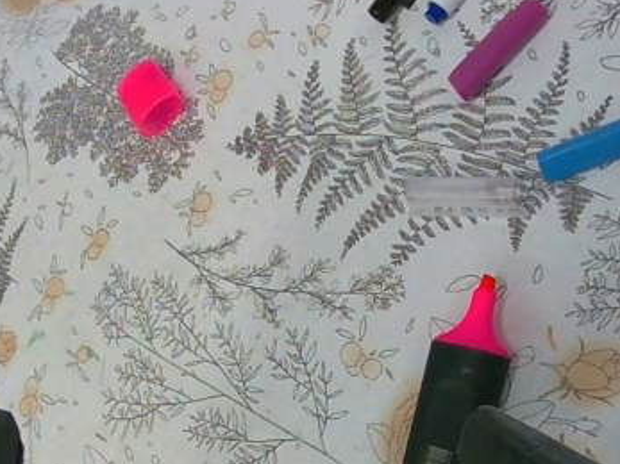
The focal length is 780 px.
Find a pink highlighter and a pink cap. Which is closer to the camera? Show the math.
Pink highlighter: pixel (465, 382), depth ≈ 25.8 cm
Pink cap: pixel (149, 90), depth ≈ 36.7 cm
Depths: 25.8 < 36.7
Closer to the camera: pink highlighter
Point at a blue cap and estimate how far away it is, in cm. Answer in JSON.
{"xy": [585, 152], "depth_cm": 25.9}
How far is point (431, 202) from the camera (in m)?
0.286
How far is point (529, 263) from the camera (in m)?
0.270
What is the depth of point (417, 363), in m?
0.285
